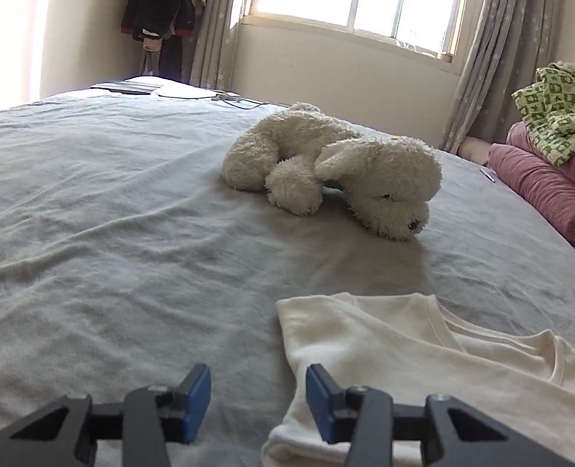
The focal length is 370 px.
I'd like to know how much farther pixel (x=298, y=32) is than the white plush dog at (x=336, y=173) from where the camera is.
172.2 centimeters farther.

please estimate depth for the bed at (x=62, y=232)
The depth is 27.5 centimeters.

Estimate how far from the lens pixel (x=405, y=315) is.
Approximately 26.9 centimeters.

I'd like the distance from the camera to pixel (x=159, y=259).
Estimated at 27.2 centimeters.

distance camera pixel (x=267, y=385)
Roughly 18.8 centimeters from the viewpoint.

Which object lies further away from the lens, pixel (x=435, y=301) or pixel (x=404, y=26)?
Pixel (x=404, y=26), it's more distant.

